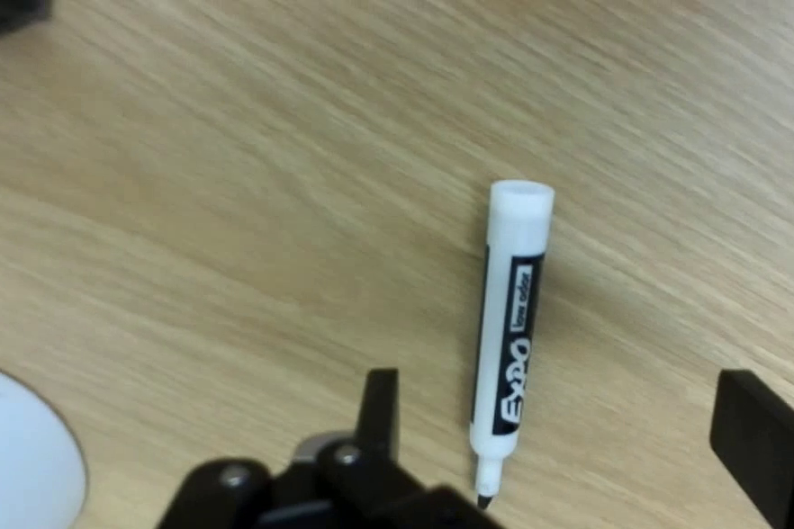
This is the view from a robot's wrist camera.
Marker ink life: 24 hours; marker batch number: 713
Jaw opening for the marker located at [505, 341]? Just about 1.7 centimetres.
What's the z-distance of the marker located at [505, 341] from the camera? It's roughly 20.7 centimetres from the lens.
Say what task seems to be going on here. Picking up a marker
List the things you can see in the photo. Marker, wooden surface, black gripper, white rounded object
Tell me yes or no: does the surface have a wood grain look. Yes
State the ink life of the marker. 24 hours
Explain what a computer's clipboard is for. It temporarily holds copied or cut data so that it can be pasted somewhere else.
